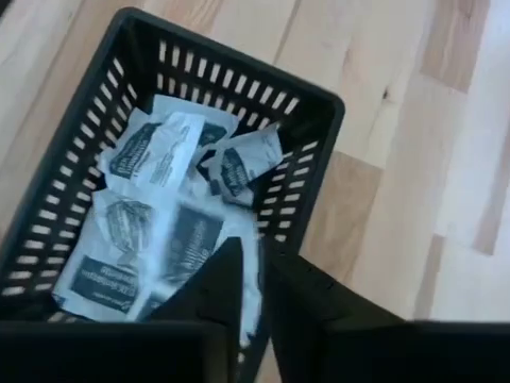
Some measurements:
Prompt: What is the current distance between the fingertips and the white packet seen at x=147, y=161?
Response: About 7.9 cm.

